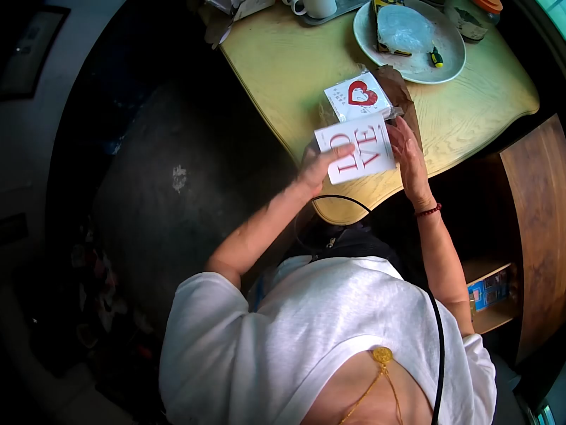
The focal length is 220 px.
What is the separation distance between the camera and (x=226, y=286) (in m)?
0.27

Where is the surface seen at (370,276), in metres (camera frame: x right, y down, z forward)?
(0.110, 0.083, 0.253)

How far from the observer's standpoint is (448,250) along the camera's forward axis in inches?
11.08

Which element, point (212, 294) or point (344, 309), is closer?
point (344, 309)

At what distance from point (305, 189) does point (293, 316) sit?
0.681ft

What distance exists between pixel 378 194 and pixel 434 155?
0.578 feet

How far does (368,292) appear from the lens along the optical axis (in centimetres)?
23.5

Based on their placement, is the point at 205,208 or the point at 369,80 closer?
the point at 369,80

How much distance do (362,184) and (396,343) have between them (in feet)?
1.24

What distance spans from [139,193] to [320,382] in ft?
7.44

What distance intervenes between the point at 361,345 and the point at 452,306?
20.0 centimetres

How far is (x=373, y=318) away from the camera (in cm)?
20.7

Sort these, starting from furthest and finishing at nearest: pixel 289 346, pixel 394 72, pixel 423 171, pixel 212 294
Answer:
pixel 394 72, pixel 423 171, pixel 212 294, pixel 289 346

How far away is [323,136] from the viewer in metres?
0.33

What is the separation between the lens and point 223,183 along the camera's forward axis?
1.52 meters

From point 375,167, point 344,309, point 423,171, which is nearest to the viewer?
point 344,309

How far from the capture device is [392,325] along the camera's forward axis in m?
0.20

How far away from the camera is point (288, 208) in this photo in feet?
1.18

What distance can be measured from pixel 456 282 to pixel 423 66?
0.51 meters

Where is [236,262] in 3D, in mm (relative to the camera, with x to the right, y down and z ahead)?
(-78, 83, 355)

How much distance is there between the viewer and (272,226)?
0.36m

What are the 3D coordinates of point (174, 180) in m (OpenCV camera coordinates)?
(-0.927, -0.262, 1.675)
